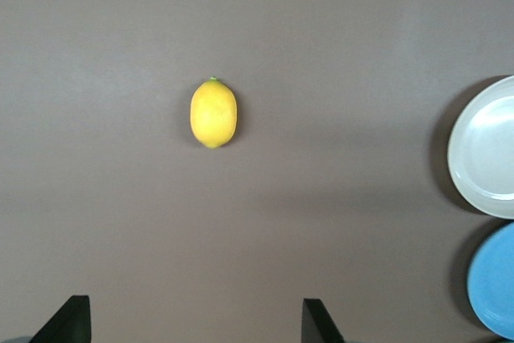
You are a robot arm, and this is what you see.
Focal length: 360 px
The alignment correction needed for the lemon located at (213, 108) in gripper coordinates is 0.2 cm to the right and 12.7 cm up.
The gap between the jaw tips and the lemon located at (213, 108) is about 33.4 cm.
